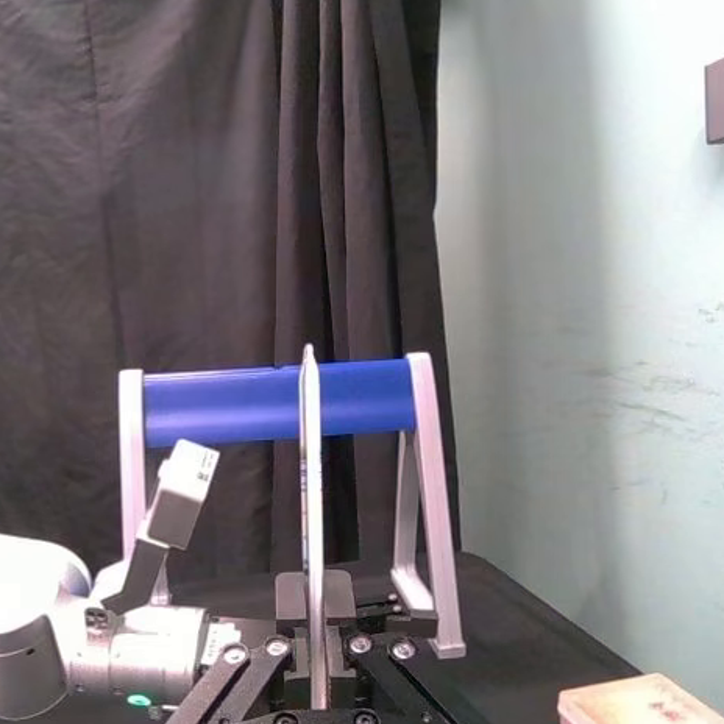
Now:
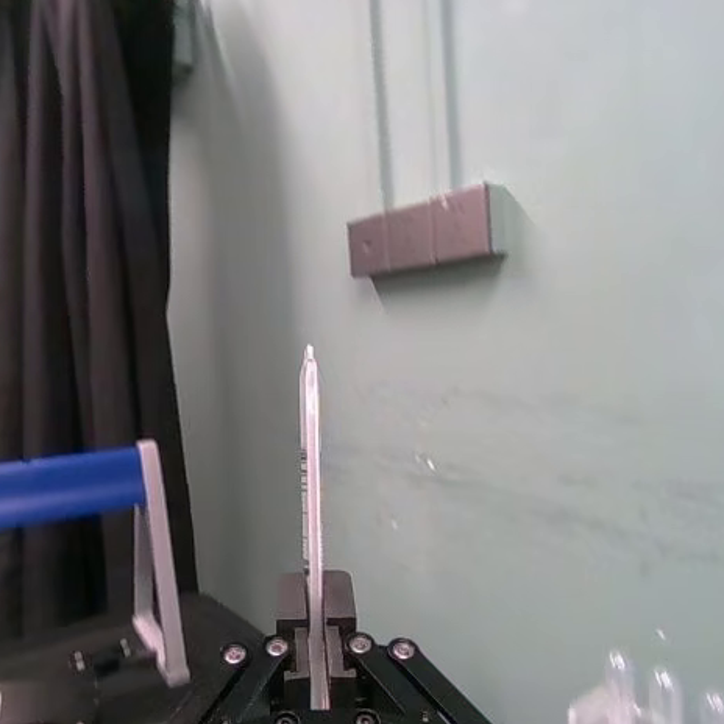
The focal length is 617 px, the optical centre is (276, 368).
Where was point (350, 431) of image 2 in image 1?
[685, 365]
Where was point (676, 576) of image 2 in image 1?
out of view
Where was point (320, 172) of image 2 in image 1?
[656, 9]
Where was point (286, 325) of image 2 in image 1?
[588, 232]
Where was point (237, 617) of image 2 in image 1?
[522, 587]
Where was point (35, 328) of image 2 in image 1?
[288, 248]
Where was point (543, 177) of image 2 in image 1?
out of view
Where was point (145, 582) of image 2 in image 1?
[408, 529]
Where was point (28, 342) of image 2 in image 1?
[281, 263]
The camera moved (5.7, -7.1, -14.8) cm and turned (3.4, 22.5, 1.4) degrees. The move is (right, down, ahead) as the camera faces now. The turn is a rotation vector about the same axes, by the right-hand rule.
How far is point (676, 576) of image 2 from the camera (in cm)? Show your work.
Match in image 1: out of view, so can't triangulate
Depth ≈ 63.8 cm
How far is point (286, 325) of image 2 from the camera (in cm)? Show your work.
Match in image 1: (588, 232)
Lens distortion: small
Corrected for the turn = (588, 232) rotated by (-3.4, -22.5, -1.4) degrees = (318, 278)
Disparity in y = 278 - 325 = -47 px
Pixels from centre = 278 - 368 = -90 px
Depth = (focal length × move down - pixels from centre × move ahead) / disparity = (617 × (-7.1) - (-90) × (-14.8)) / (-47) = (-4380.7 - 1332) / (-47) = -5712.7 / (-47) = 121.5 cm
